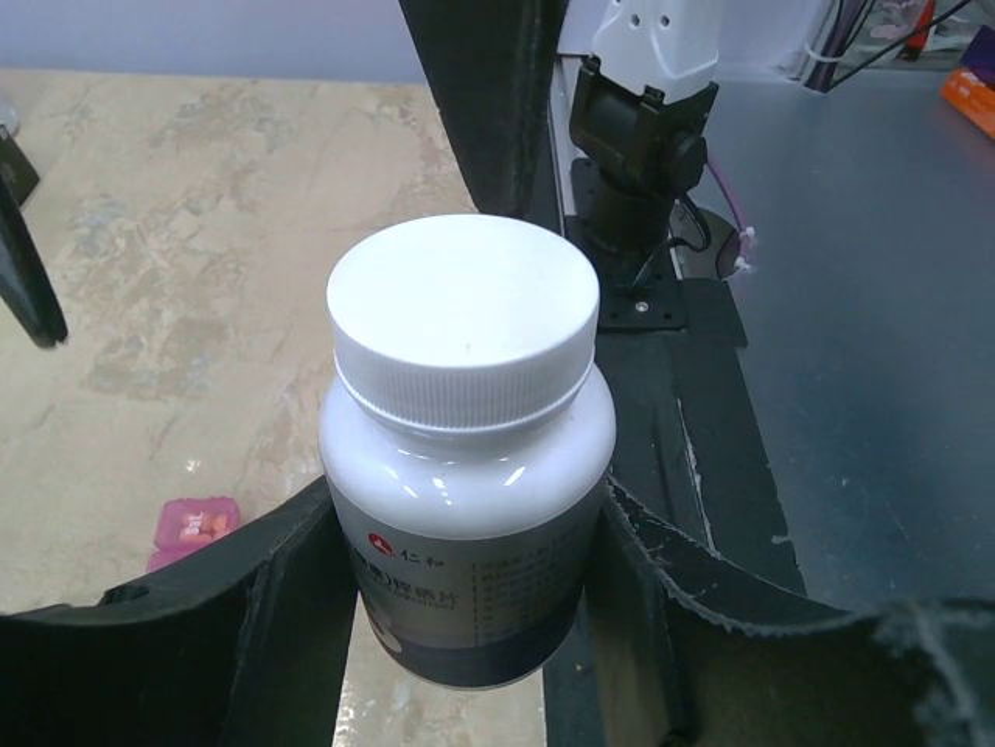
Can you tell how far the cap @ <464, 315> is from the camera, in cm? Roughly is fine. 8 cm
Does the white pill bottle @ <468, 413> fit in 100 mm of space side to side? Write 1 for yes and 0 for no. 1
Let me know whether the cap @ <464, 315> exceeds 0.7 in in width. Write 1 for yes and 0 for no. 1
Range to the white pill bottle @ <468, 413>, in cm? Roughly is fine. 8 cm
